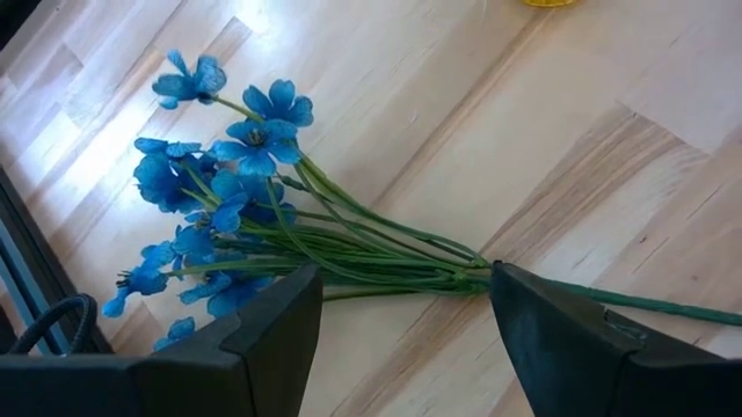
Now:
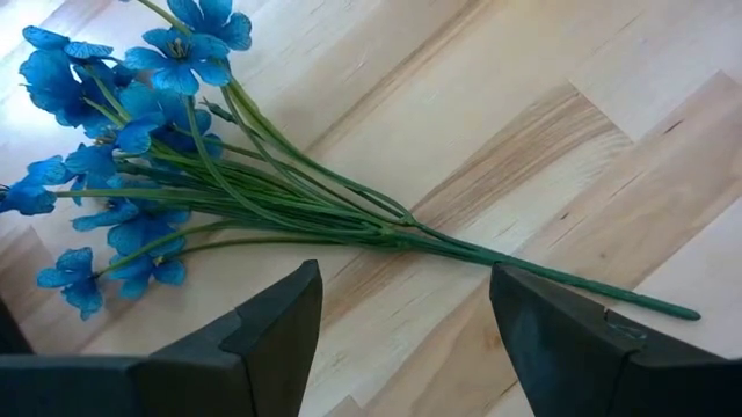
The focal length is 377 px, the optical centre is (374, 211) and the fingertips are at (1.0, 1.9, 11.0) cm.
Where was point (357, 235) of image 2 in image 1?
[431, 283]
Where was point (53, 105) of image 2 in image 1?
[157, 197]
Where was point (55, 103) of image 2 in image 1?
[158, 195]
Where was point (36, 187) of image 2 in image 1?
[153, 270]
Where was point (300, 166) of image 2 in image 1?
[369, 222]
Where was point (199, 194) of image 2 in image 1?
[282, 260]
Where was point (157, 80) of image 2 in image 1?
[242, 168]
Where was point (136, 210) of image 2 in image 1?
[229, 280]
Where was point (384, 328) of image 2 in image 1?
[469, 373]
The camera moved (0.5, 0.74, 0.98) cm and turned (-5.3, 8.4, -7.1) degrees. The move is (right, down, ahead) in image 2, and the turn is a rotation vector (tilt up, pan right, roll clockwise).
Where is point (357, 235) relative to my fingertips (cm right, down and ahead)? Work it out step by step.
Same point in image 1: (431, 283)
Lens distortion: small
With the camera's turn undone = (431, 283) rotated by (5.3, -8.4, 7.1) degrees = (368, 250)
Parallax in y = 250 - 235 = 15 px
Pixels from centre = 250 - 211 = 39 px
Depth = (focal length · move down - pixels from centre · move ahead) / parallax = (377 · 0.74 - 39 · 0.98) / 15 = (278.98 - 38.22) / 15 = 240.76 / 15 = 16.1 cm
Right of the camera = (x - centre x) · depth / focal length = (357 - 374) · 16.1 / 377 = -0.7 cm
Down from the camera = (y - centre y) · depth / focal length = (235 - 211) · 16.1 / 377 = 1.0 cm
Offset = (right, down, depth) - fingertips = (-0.7, 1.0, 16.1) - (1.0, 1.9, 11.0) = (-1.7, -0.9, 5.1) cm
Between the fingers? no
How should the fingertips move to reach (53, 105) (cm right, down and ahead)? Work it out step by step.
Same point in image 1: (157, 197)
Lens distortion: small, but the shift is too small to rely on once the turn is undone
Depth by eye ≈ 16.9 cm
Right of the camera ≈ -14.6 cm
Down from the camera ≈ -4.8 cm
Offset = (right, down, depth) - fingertips = (-14.6, -4.8, 16.9) - (1.0, 1.9, 11.0) = (-15.6, -6.7, 5.9) cm
Between the fingers? no
